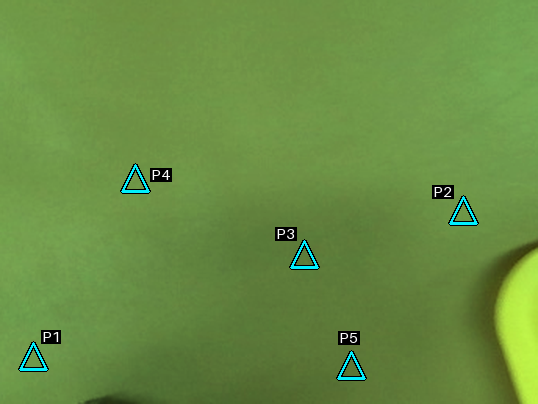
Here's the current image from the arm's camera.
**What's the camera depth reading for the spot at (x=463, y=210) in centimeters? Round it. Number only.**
31

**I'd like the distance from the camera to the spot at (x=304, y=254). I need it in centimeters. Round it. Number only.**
33

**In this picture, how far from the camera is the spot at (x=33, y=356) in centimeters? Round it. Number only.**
36

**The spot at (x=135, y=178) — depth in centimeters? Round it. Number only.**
34

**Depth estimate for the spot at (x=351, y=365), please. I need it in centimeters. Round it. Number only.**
32

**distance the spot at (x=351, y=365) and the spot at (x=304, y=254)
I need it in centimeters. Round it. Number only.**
7

